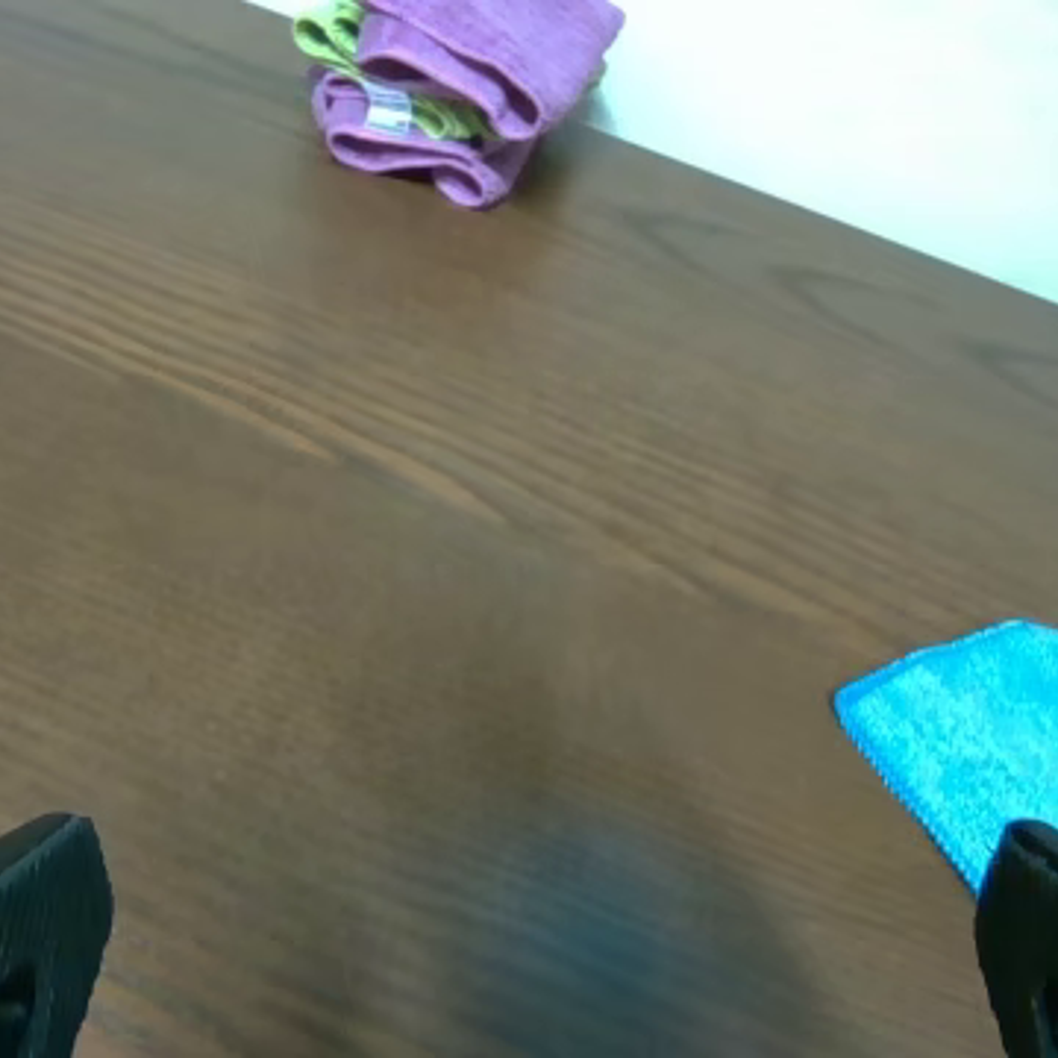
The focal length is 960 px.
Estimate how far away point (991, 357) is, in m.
0.513
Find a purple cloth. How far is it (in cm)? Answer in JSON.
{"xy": [474, 174], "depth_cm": 45.8}
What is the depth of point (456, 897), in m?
0.233
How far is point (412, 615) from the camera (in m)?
0.288
